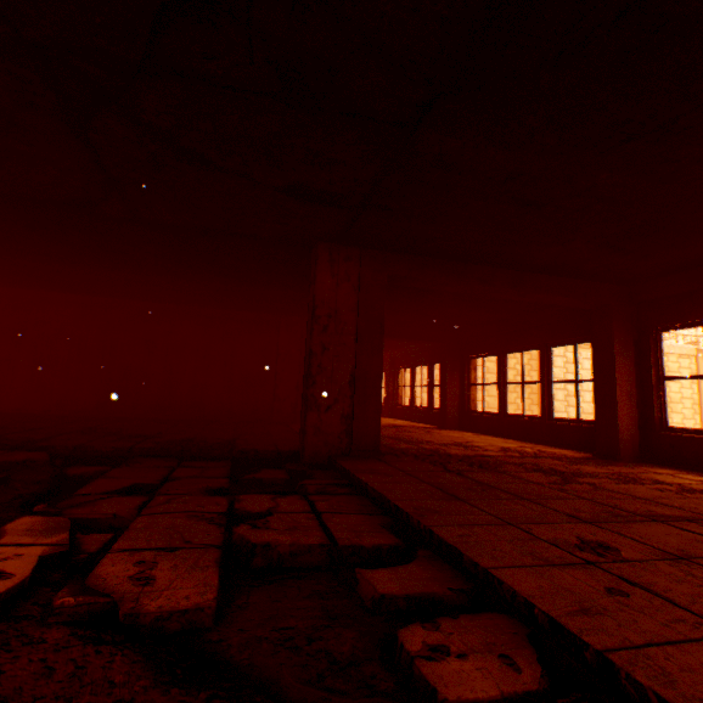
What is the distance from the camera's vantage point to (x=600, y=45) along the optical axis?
2105 mm

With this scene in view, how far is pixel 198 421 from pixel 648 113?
27.6 feet

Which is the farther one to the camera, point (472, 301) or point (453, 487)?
point (472, 301)

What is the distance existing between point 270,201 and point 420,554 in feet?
11.1

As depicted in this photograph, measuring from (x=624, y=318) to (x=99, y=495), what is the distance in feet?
23.4

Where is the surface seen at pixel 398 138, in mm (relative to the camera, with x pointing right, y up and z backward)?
(353, 1622, -2903)

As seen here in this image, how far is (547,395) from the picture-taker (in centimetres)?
795

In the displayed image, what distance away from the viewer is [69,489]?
10.4ft

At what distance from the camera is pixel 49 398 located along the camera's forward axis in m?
8.20

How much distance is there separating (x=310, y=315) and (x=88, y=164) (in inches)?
108

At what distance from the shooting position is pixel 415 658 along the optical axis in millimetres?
1230

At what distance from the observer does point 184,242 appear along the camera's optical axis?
517cm

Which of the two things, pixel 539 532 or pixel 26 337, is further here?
pixel 26 337

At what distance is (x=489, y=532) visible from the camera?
222 centimetres

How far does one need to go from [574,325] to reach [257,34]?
281 inches

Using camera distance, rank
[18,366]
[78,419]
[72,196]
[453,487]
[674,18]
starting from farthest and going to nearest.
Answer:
[18,366] > [78,419] > [72,196] > [453,487] > [674,18]

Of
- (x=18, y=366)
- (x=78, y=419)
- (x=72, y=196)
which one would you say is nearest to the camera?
(x=72, y=196)

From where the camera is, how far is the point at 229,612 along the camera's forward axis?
5.01 feet

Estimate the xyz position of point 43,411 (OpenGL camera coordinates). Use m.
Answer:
(-6.58, -1.27, -8.11)

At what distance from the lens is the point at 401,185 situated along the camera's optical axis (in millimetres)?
3556

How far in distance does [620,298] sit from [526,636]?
20.6 ft

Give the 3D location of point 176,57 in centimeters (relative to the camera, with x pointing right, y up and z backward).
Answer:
(-106, 179, -226)

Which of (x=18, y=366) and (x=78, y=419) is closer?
(x=78, y=419)
